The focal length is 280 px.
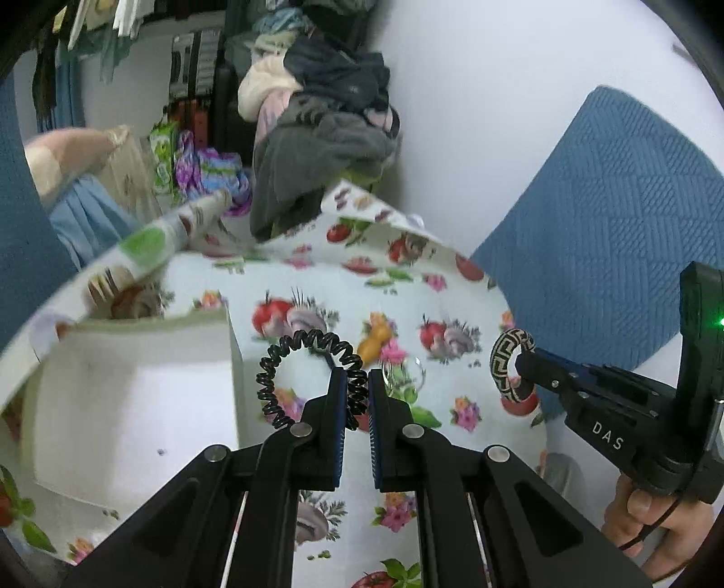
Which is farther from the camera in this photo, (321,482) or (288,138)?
(288,138)

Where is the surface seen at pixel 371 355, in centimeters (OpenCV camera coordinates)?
(1.9, 6.5, 34.8)

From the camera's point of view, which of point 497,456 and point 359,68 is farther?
point 359,68

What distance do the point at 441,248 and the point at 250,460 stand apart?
0.519 metres

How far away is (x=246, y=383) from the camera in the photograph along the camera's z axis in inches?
11.76

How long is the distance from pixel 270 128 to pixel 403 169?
513 mm

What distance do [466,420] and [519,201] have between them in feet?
1.235

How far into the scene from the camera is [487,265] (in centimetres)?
48.7

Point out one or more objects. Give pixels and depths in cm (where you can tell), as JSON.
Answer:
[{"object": "white box", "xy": [135, 398], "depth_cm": 24.2}, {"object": "black spiral band", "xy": [289, 358]}, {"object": "tablecloth", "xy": [452, 295], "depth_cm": 49.6}]

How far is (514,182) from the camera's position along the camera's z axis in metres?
0.481

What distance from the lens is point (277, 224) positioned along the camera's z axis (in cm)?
89.6

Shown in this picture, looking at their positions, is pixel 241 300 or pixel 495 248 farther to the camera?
pixel 495 248

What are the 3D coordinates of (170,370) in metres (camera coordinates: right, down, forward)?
(-0.225, 0.081, 0.278)

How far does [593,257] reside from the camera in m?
0.295

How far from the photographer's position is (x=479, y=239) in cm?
61.0

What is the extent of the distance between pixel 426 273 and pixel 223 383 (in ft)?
1.308

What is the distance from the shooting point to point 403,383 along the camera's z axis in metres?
0.359

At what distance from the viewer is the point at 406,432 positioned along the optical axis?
76 millimetres
